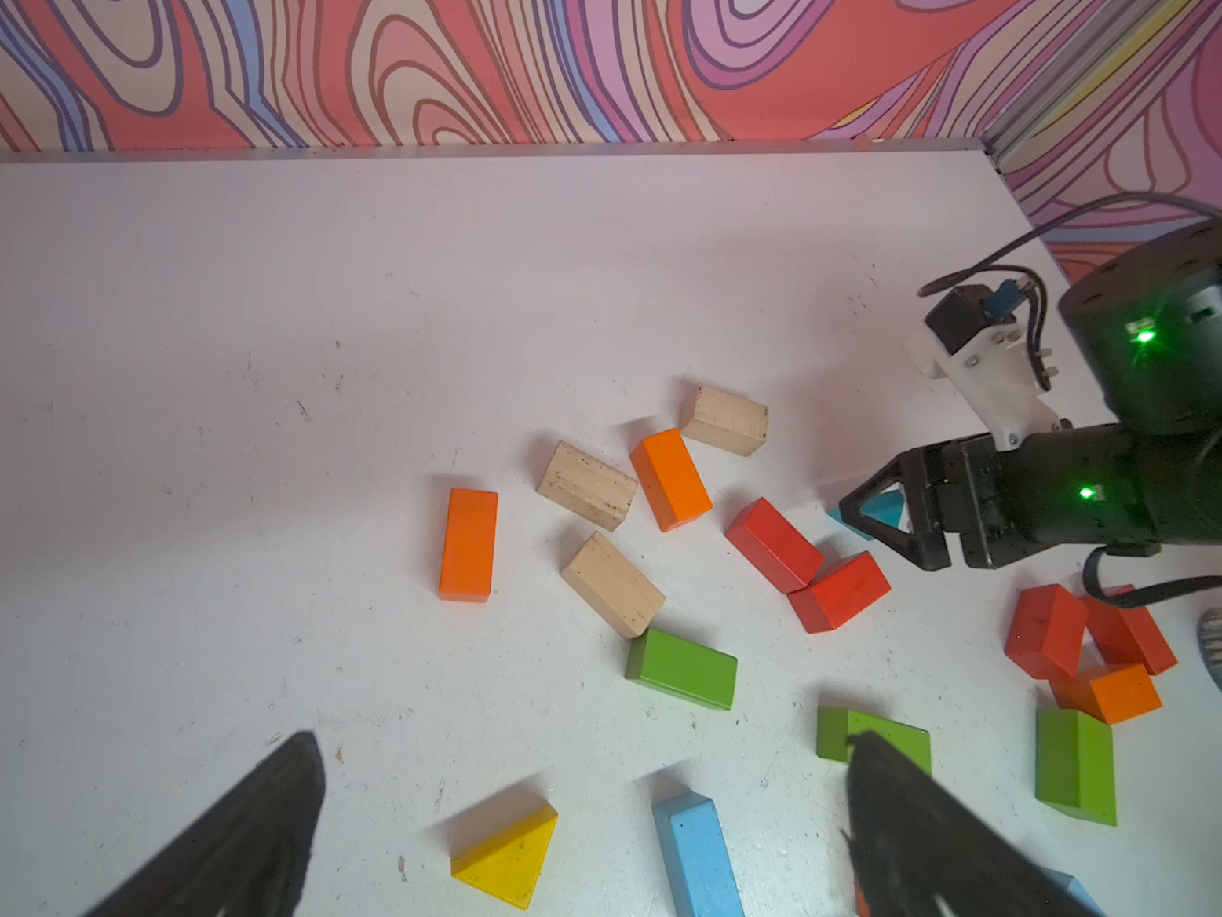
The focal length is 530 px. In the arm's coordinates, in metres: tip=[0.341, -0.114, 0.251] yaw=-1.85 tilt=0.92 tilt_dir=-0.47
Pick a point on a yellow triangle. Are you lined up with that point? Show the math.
Yellow triangle: pixel (498, 865)
Where the gripper would land if it went straight down: (478, 734)
Gap right in the picture ~ 0.013 m
Gap up in the picture ~ -0.055 m
Picture right, in the arm's axes = (cos(yaw), sin(yaw)) = (cos(-1.85), sin(-1.85)) = (-0.276, -0.961)
Picture up, in the arm's axes = (-sin(yaw), cos(yaw)) = (0.961, -0.276)
Move = gap right * picture right + gap up * picture up = 0.013 * (-0.276, -0.961) + (-0.055) * (0.961, -0.276) = (-0.056, 0.003) m
Target = tip + move = (0.341, -0.114) + (-0.056, 0.003) = (0.285, -0.111) m
Distance to move = sqrt((-0.056)**2 + 0.003**2) = 0.056 m
Lined up (within 0.02 m)? 0.056 >= 0.02, so no
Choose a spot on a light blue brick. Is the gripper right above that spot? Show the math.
Light blue brick: pixel (708, 904)
Where the gripper would land if it went straight down: (478, 734)
Gap right in the picture ~ 0.124 m
Gap up in the picture ~ -0.076 m
Picture right, in the arm's axes = (cos(yaw), sin(yaw)) = (cos(-1.85), sin(-1.85)) = (-0.276, -0.961)
Picture up, in the arm's axes = (-sin(yaw), cos(yaw)) = (0.961, -0.276)
Move = gap right * picture right + gap up * picture up = 0.124 * (-0.276, -0.961) + (-0.076) * (0.961, -0.276) = (-0.107, -0.098) m
Target = tip + move = (0.341, -0.114) + (-0.107, -0.098) = (0.234, -0.212) m
Distance to move = sqrt((-0.107)**2 + (-0.098)**2) = 0.145 m
Lined up (within 0.02 m)? 0.145 >= 0.02, so no
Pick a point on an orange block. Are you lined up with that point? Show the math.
Orange block: pixel (661, 459)
Where the gripper would land if it went straight down: (478, 734)
Gap right in the picture ~ 0.112 m
Gap up in the picture ~ 0.162 m
Picture right, in the arm's axes = (cos(yaw), sin(yaw)) = (cos(-1.85), sin(-1.85)) = (-0.276, -0.961)
Picture up, in the arm's axes = (-sin(yaw), cos(yaw)) = (0.961, -0.276)
Move = gap right * picture right + gap up * picture up = 0.112 * (-0.276, -0.961) + 0.162 * (0.961, -0.276) = (0.125, -0.152) m
Target = tip + move = (0.341, -0.114) + (0.125, -0.152) = (0.466, -0.266) m
Distance to move = sqrt(0.125**2 + (-0.152)**2) = 0.197 m
Lined up (within 0.02 m)? 0.197 >= 0.02, so no
